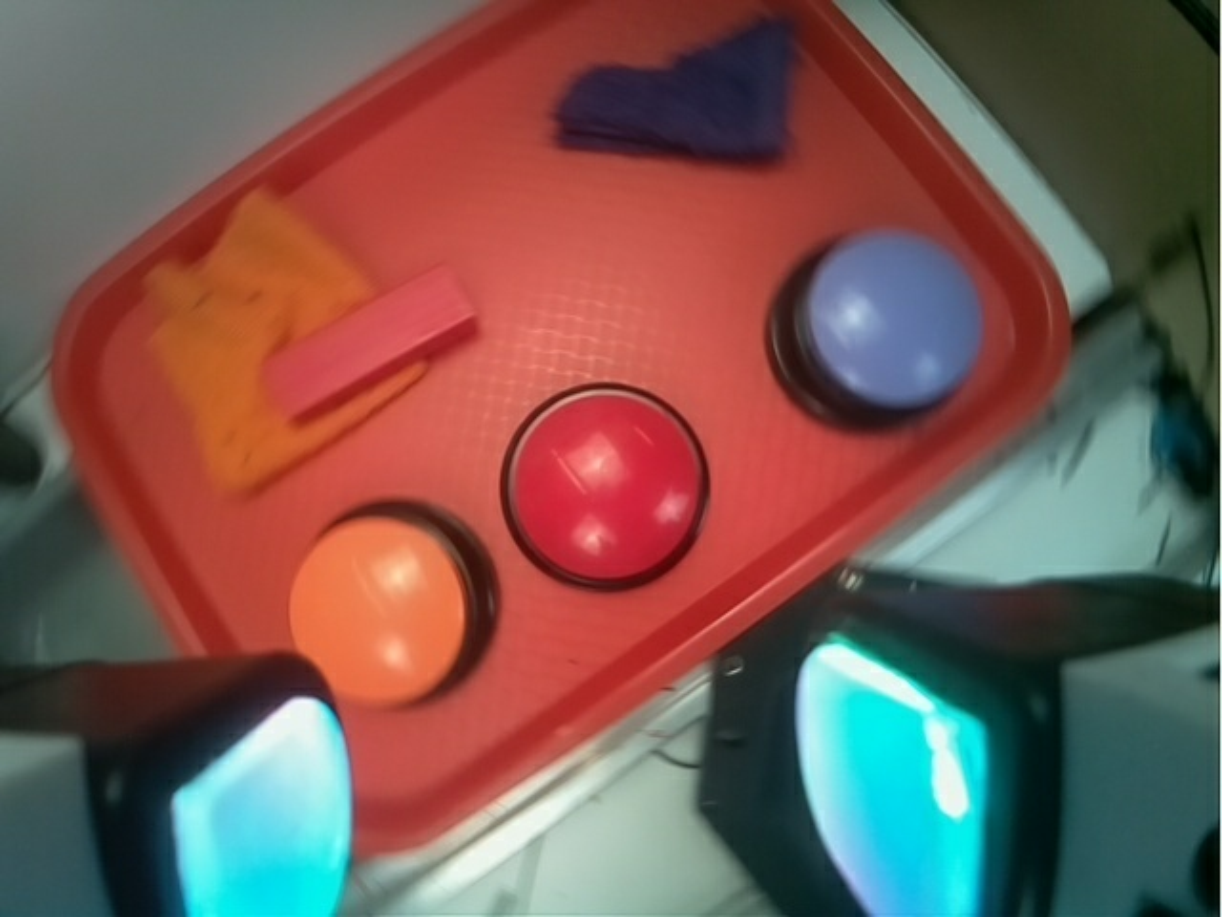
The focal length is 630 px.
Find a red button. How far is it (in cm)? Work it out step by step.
Location: (606, 484)
Endpoints: (505, 489), (707, 489)
Apparent size = 707 − 505 = 202 px
True size ≈ 8.2 cm
Depth = focal length × true size ÷ apparent size = 630 × 8.2 ÷ 202 = 25.6 cm
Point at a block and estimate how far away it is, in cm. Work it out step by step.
Location: (371, 341)
Endpoints: (271, 393), (466, 295)
Apparent size = √((466 − 271)² + (393 − 295)²) = 218 px
True size ≈ 9.6 cm
Depth = focal length × true size ÷ apparent size = 630 × 9.6 ÷ 218 = 27.7 cm
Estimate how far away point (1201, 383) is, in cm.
26.7
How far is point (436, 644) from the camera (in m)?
0.244
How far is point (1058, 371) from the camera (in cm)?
26.7
